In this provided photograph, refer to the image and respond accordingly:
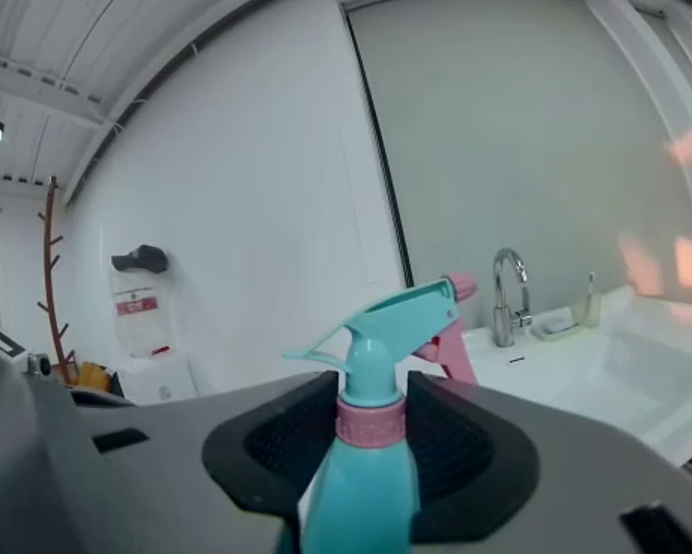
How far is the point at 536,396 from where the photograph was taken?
1.349ft

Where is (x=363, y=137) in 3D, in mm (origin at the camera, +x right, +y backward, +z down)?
(48, -679, -464)

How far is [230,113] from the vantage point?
882mm

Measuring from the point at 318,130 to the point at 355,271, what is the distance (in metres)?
0.532

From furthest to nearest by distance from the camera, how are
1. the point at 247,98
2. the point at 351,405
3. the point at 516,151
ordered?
1. the point at 247,98
2. the point at 516,151
3. the point at 351,405

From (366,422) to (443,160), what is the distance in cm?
87.9

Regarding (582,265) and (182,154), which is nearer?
(582,265)

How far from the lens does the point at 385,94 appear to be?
789 millimetres

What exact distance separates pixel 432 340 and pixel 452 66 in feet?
3.883

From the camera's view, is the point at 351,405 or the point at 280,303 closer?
the point at 351,405

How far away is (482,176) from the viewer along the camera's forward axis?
0.684 meters

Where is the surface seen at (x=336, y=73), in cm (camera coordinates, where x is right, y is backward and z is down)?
(-6.4, -70.9, -80.1)

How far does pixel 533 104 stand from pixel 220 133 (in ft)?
4.567

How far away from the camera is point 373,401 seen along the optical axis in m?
0.095

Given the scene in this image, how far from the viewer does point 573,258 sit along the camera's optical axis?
1.903 ft

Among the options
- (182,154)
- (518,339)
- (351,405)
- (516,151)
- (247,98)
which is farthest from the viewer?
(182,154)

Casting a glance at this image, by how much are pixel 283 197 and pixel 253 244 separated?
0.206m

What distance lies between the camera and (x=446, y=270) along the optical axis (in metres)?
0.737

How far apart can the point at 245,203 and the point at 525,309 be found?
1.006m

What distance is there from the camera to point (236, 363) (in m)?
0.879

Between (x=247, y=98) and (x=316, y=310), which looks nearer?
(x=316, y=310)

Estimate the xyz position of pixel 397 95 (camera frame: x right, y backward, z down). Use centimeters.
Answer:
(19.8, -77.3, -76.3)

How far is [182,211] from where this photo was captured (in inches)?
38.33
